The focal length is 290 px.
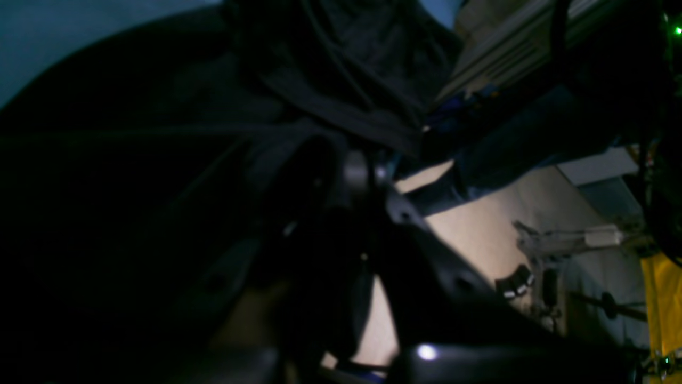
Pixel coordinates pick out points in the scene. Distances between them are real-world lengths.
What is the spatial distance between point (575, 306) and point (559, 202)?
87.4 centimetres

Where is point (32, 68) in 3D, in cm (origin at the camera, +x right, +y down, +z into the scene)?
(-15.7, -6.3, 14.1)

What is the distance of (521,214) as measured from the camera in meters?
1.99

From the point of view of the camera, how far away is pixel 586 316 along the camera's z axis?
6.491ft

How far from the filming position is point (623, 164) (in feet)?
8.28

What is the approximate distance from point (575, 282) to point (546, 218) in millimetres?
475

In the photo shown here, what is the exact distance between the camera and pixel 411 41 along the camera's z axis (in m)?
0.32

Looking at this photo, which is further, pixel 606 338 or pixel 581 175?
pixel 581 175

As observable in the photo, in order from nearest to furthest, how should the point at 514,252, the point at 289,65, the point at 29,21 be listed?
the point at 29,21 < the point at 289,65 < the point at 514,252

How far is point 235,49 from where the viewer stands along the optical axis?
0.648ft

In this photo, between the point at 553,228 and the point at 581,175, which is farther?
the point at 581,175

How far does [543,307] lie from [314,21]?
2091mm

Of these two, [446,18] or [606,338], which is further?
[606,338]

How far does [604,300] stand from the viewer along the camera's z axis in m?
2.14

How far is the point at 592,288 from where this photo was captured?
84.62 inches

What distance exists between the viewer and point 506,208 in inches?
74.82

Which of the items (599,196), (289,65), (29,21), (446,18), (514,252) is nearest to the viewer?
(29,21)

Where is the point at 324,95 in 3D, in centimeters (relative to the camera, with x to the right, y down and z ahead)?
(-1.7, -7.9, 22.9)

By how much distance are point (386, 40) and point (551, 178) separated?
280.0cm

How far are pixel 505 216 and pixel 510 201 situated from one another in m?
0.16

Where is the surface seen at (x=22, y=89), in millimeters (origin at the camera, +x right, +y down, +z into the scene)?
(-158, -51, 137)

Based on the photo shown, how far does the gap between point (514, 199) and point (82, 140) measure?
2.28 m

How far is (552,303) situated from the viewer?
1.74 m
